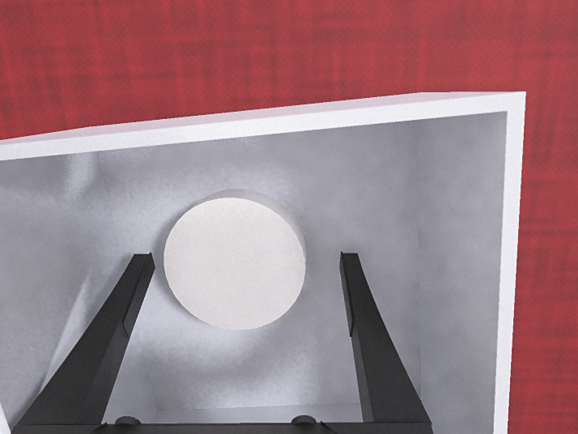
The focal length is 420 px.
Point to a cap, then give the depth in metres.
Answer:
(235,259), 0.136 metres

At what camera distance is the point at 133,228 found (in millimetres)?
149

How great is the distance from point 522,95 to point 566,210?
93 mm

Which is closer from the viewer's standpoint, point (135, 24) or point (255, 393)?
point (135, 24)

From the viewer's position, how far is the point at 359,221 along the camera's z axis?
14.3 centimetres

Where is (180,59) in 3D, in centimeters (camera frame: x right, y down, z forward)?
(-3.5, -5.1, 13.4)

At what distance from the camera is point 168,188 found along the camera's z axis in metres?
0.144

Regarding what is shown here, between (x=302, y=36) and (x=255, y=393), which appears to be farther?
(x=255, y=393)

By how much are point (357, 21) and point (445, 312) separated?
91 millimetres

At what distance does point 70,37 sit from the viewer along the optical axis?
13.4cm

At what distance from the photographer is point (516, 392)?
0.532ft

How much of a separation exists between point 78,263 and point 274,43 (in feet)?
0.299

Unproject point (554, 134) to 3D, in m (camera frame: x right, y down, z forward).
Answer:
(0.086, -0.027, 0.134)

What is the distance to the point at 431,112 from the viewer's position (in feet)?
0.228

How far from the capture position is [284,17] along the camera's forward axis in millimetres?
129

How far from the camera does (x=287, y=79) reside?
134 mm

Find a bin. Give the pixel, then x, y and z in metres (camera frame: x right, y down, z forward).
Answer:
(341, 197), at (0.018, -0.006, 0.141)

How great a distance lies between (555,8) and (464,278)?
8.9 centimetres
